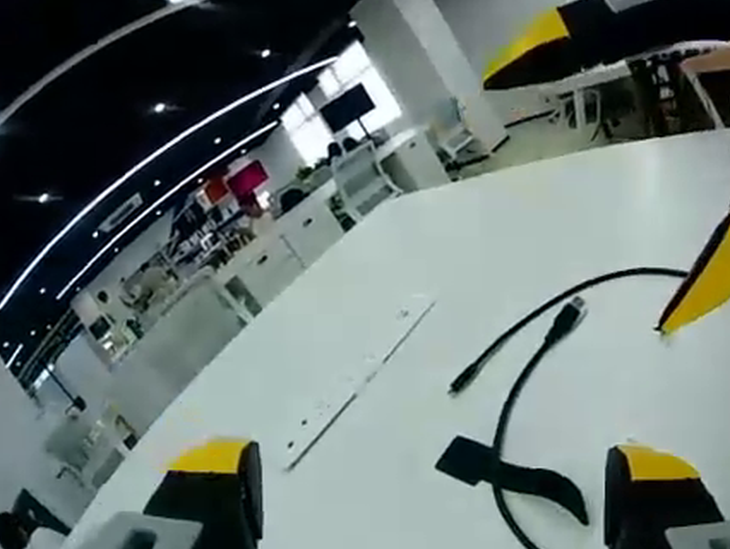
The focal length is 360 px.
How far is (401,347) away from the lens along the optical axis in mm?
436

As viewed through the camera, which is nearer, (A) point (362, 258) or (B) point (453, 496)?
(B) point (453, 496)

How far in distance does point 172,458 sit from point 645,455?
2.392ft

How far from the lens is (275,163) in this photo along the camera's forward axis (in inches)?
239.02

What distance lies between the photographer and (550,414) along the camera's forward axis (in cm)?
23.4

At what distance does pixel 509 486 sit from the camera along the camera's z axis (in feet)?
0.677

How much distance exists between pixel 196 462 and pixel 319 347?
484mm

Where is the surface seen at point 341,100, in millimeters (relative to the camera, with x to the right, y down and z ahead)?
(-319, -1950, 3766)

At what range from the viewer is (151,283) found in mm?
5614

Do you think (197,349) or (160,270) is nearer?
(197,349)

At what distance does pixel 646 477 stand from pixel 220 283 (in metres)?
2.303

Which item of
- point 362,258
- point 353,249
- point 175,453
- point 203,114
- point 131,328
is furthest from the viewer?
point 203,114

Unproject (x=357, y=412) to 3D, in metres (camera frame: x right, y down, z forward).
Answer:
(-0.012, 0.152, 0.382)

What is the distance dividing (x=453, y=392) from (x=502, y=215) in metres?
0.362

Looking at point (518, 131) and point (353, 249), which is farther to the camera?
point (518, 131)

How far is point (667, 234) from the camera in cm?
28.8

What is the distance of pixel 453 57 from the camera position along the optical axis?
349.0cm

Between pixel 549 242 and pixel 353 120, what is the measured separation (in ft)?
12.615

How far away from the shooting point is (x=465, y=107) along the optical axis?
3.513m

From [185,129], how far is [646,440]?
552.8 cm

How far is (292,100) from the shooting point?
562.0 cm

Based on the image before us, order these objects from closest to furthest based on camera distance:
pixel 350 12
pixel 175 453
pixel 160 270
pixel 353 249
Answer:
1. pixel 175 453
2. pixel 353 249
3. pixel 350 12
4. pixel 160 270

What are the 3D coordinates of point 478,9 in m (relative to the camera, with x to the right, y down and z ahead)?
(1.300, -3.433, 3.584)
